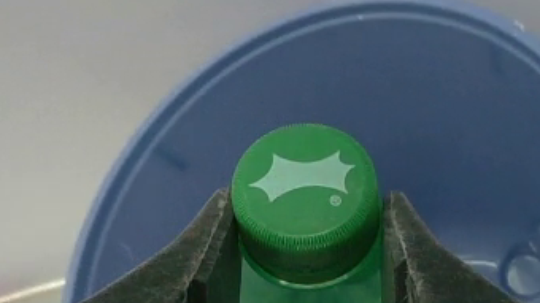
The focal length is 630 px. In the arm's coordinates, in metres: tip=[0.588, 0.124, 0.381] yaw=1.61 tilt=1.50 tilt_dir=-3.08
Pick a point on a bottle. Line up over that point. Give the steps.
Bottle: pixel (305, 200)
Spot straight below the gripper: (320, 206)
Offset right in the image ≈ 0.006 m (as if seen from straight overhead; perspective puts the point's pixel left of the landing spot)
Offset up in the image ≈ -0.008 m
Image right, in the arm's axes = (cos(yaw), sin(yaw)) = (cos(1.61), sin(1.61)) = (-0.039, 0.999)
Image up, in the arm's axes = (-sin(yaw), cos(yaw)) = (-0.999, -0.039)
Move = offset right · image right + offset up · image up = 0.006 · (-0.039, 0.999) + (-0.008) · (-0.999, -0.039) = (0.008, 0.006) m
Target = tip + move = (0.588, 0.124) + (0.008, 0.006) = (0.596, 0.130) m
Length of the move = √(0.008² + 0.006²) = 0.010 m
Already lined up (within 0.02 m)? 0.010 < 0.02, so yes
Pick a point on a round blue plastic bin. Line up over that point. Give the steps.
Round blue plastic bin: pixel (475, 121)
Spot straight below the gripper: (320, 206)
Offset right in the image ≈ 0.013 m
Offset up in the image ≈ 0.130 m
Image right, in the arm's axes = (cos(yaw), sin(yaw)) = (cos(1.61), sin(1.61)) = (-0.039, 0.999)
Image up, in the arm's axes = (-sin(yaw), cos(yaw)) = (-0.999, -0.039)
Move = offset right · image right + offset up · image up = 0.013 · (-0.039, 0.999) + 0.130 · (-0.999, -0.039) = (-0.130, 0.008) m
Target = tip + move = (0.588, 0.124) + (-0.130, 0.008) = (0.458, 0.132) m
Length of the move = √((-0.130)² + 0.008²) = 0.130 m
Already lined up (within 0.02 m)? 0.130 ≥ 0.02, so no
